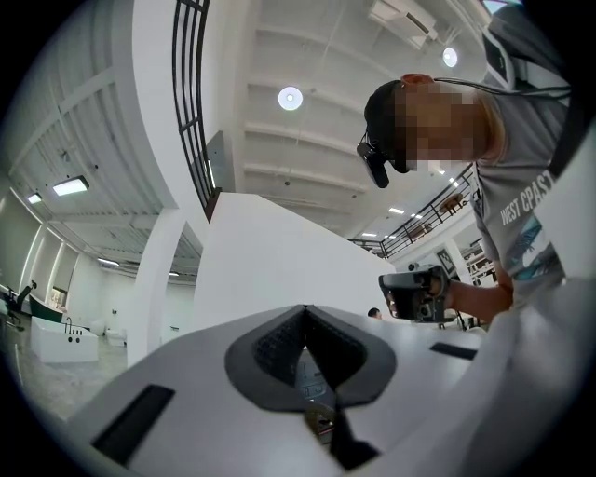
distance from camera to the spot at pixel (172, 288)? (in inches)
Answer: 102.0in
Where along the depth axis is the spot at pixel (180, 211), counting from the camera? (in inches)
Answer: 40.3in
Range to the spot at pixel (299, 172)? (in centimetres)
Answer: 330.5cm
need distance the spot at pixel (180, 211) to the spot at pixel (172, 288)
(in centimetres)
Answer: 286.6cm
